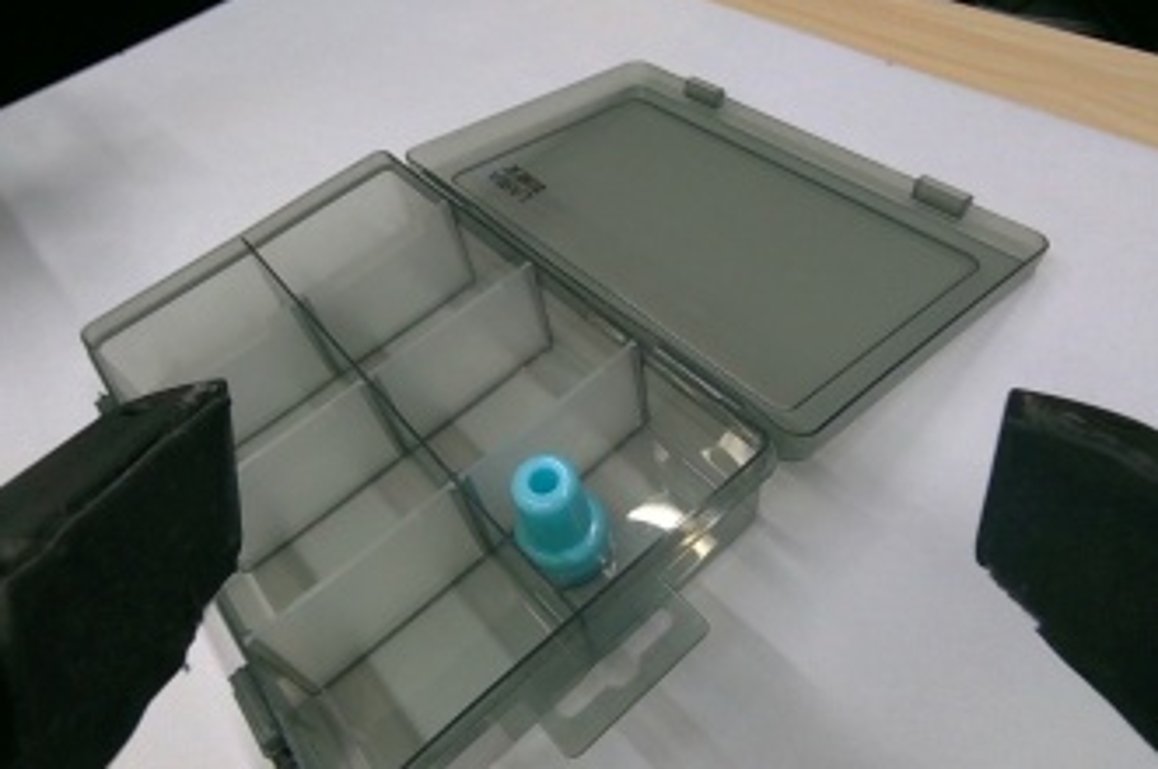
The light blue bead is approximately 0.024 metres in width.
